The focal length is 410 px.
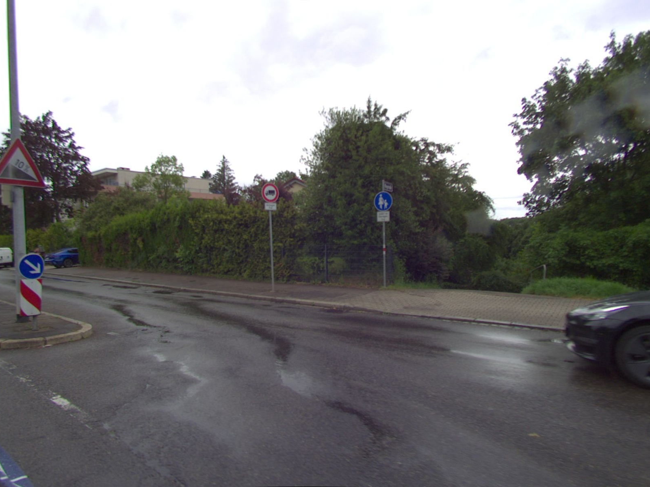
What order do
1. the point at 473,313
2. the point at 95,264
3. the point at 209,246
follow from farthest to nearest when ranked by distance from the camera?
the point at 95,264 > the point at 209,246 > the point at 473,313

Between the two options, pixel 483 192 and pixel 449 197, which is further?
pixel 483 192

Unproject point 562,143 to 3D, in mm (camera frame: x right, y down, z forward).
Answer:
(10711, -4410, 18779)

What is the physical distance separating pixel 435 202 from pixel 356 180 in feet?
22.6

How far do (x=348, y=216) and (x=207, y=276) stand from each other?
755cm

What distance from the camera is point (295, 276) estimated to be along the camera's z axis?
1441 cm

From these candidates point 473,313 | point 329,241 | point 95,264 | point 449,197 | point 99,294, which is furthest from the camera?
point 95,264

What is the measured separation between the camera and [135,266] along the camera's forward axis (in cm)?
2217

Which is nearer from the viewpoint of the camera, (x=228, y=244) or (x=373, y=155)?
(x=373, y=155)

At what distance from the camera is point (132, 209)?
26.2m

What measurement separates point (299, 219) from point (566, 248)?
12.2 meters

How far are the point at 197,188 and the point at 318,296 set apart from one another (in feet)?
173

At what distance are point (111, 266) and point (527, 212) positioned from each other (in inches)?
960

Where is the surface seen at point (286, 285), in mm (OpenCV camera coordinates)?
(-1328, 1396, 13673)

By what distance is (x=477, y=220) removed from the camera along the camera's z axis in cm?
2774

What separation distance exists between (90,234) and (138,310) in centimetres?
748

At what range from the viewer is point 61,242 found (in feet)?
116

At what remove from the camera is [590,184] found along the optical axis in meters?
19.2

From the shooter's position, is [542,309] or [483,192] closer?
[542,309]

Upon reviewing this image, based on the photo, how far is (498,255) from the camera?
28.1 meters

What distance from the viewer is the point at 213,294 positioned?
12999 mm

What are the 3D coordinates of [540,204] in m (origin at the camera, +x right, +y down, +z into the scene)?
(11.26, -1.98, 21.76)

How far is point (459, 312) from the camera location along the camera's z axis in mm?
8876
